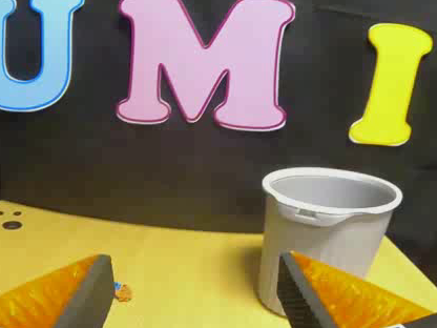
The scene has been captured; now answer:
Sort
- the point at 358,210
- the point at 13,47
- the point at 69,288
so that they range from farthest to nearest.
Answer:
the point at 13,47 > the point at 358,210 > the point at 69,288

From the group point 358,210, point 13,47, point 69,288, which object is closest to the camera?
point 69,288

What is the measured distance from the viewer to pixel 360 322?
8.9 cm

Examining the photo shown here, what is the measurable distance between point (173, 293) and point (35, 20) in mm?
681

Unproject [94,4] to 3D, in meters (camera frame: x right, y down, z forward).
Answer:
(-0.256, -0.364, 0.579)

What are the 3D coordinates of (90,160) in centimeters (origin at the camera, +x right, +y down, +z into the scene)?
(-28.5, -0.3, 70.8)

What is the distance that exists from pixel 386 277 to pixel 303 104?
461 millimetres

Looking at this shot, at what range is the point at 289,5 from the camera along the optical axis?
59.2 cm

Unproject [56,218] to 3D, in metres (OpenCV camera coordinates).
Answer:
(-0.409, 0.171, 0.780)

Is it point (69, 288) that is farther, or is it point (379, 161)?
point (379, 161)

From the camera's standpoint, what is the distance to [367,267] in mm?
469

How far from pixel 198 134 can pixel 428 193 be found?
620 mm

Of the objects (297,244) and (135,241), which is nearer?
(297,244)

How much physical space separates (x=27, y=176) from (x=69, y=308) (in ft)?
2.460

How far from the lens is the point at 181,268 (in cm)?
64.4

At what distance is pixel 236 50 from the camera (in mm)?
622

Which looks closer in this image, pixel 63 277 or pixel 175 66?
pixel 63 277

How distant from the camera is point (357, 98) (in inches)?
26.34

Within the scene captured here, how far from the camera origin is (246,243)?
0.774 meters

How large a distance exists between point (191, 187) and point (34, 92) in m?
0.423

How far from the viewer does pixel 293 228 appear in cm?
45.3

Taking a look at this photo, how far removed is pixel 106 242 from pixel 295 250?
43.9cm

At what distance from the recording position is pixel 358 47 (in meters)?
0.629
